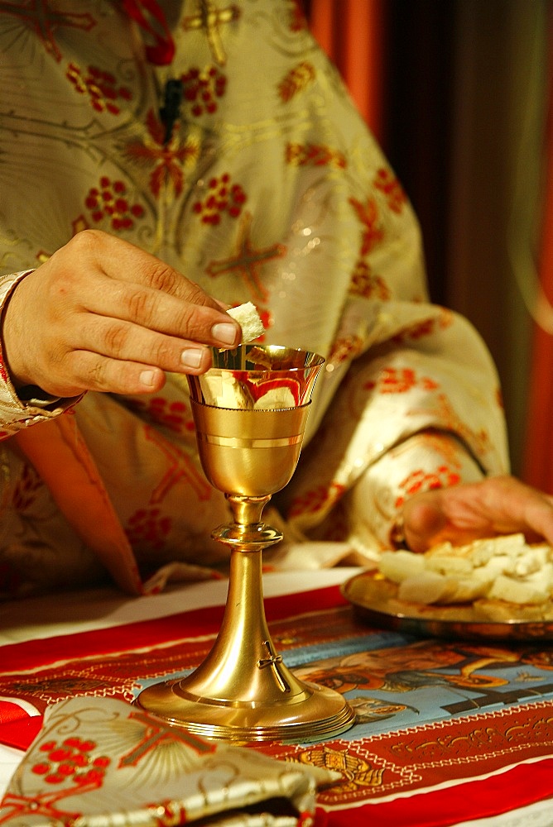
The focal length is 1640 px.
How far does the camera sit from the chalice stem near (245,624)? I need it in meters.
about 0.944 m
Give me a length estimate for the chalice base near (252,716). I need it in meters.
about 0.123 m
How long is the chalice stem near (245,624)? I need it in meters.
about 0.118 m
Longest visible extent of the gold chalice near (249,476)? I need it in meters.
about 0.224 m
